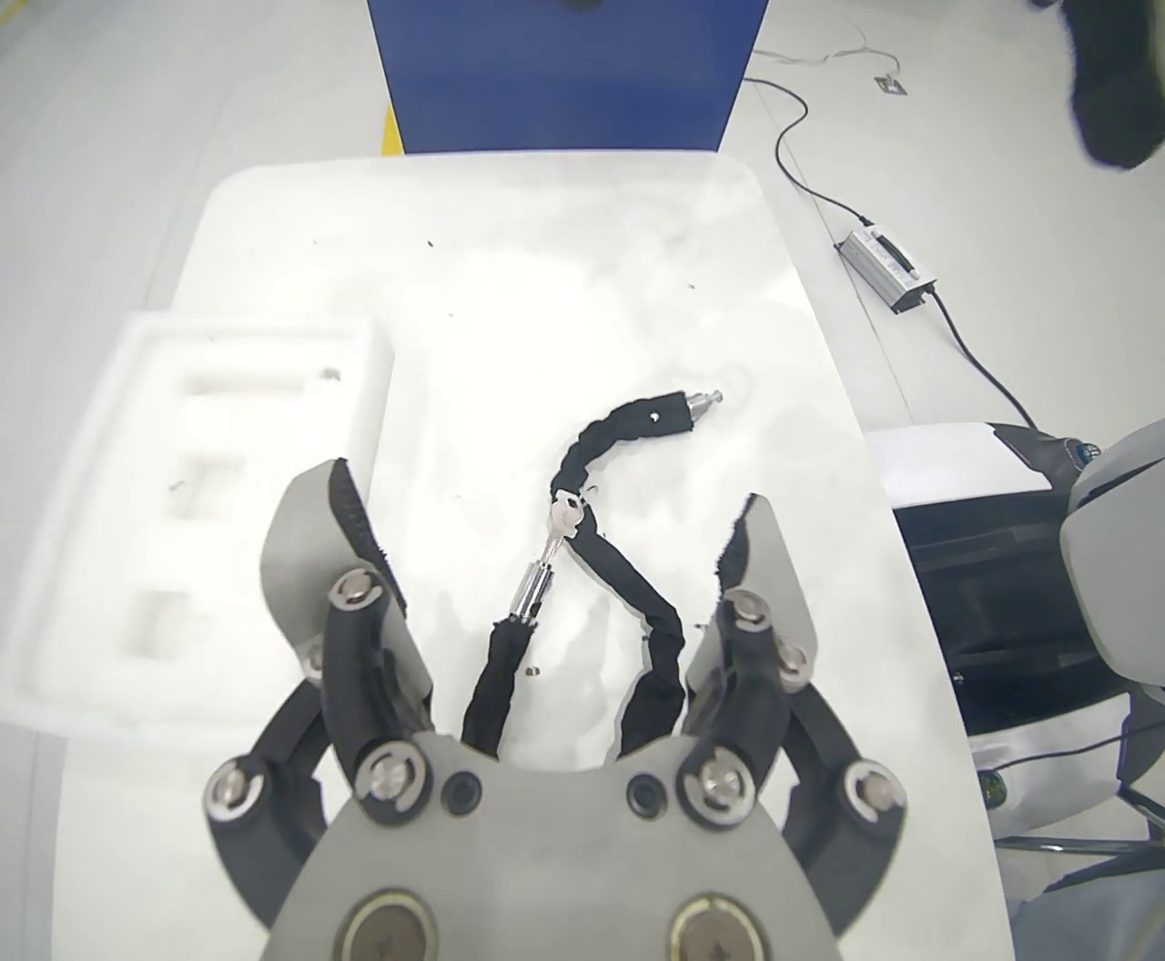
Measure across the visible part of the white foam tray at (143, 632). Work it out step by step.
Actual span ≈ 29.7 cm
Edge pixels: (121, 740), (269, 318)
Span in pixels = √((269 - 121)² + (740 - 318)²) = 447 px
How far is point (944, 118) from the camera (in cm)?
163.8
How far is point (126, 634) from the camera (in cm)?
24.4
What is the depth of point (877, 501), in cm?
33.3
